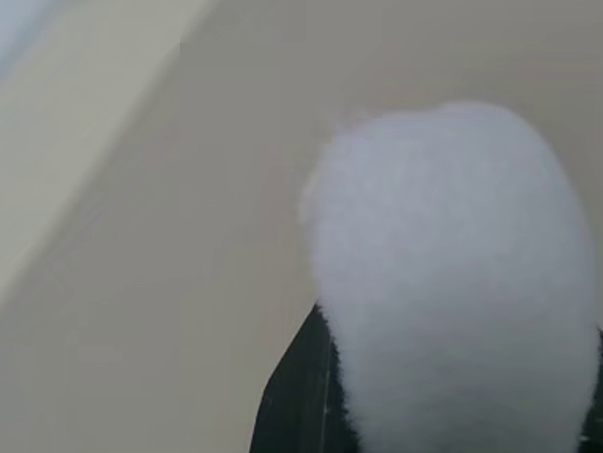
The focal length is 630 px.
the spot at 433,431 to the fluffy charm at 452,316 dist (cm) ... 1.2
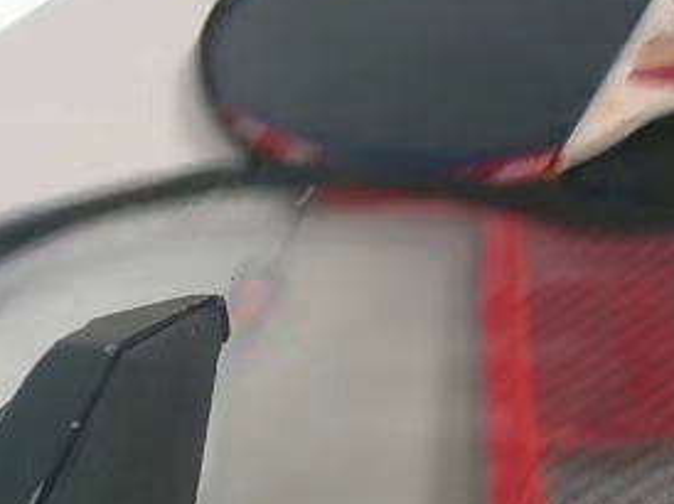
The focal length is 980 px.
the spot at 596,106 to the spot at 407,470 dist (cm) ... 13.4
